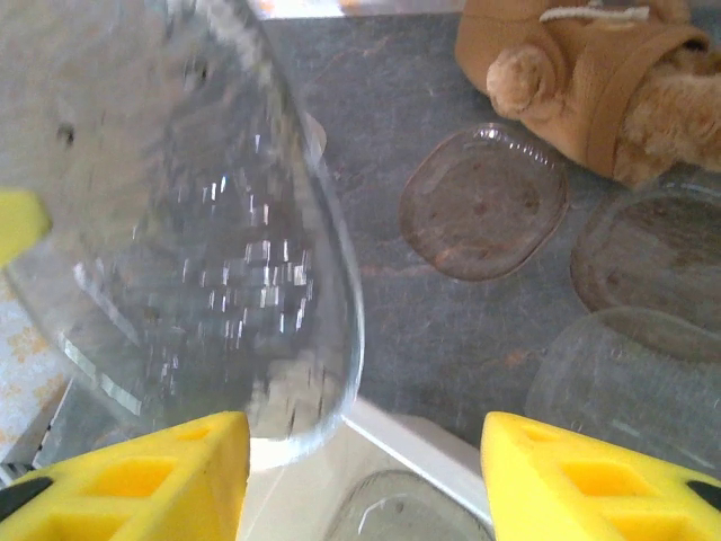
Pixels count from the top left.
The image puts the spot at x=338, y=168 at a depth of 506 millimetres.
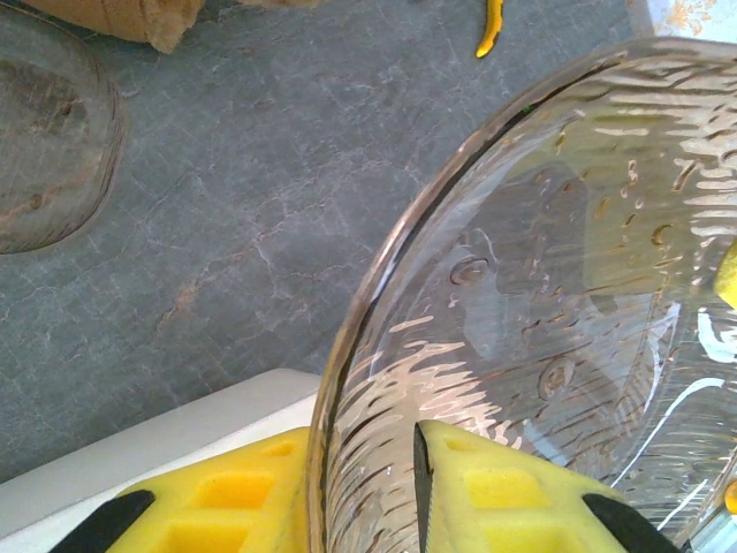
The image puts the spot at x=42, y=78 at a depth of 278 millimetres.
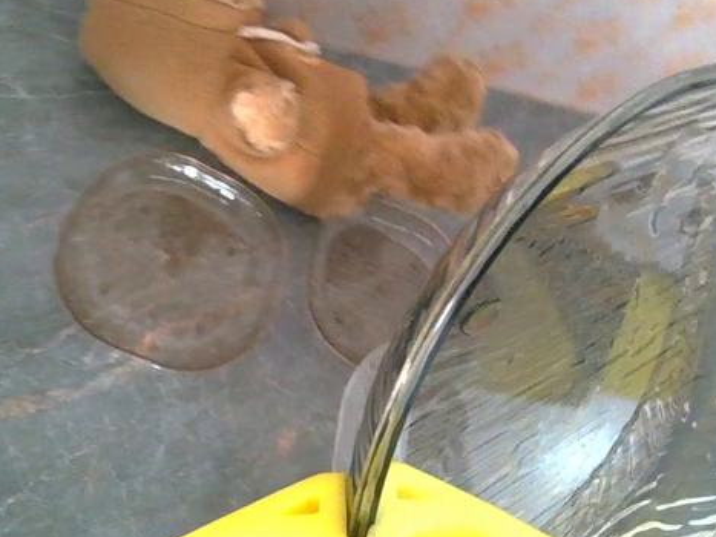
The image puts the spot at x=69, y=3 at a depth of 438 millimetres.
